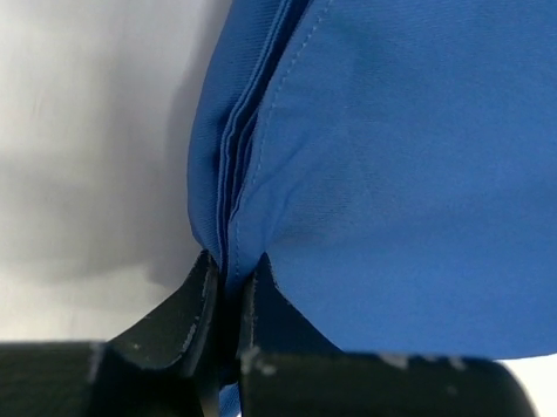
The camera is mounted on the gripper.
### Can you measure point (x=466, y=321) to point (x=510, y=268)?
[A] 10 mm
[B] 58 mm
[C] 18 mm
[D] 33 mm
D

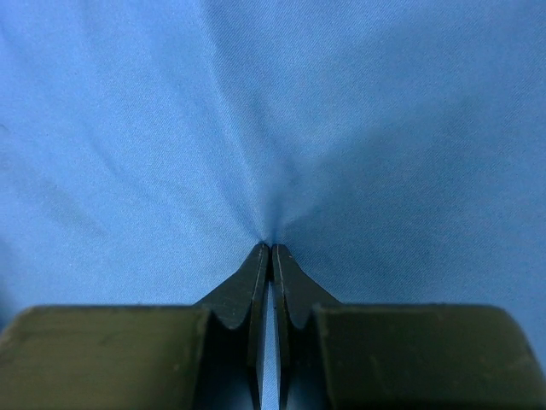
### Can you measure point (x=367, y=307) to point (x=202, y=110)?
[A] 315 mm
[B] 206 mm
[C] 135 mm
C

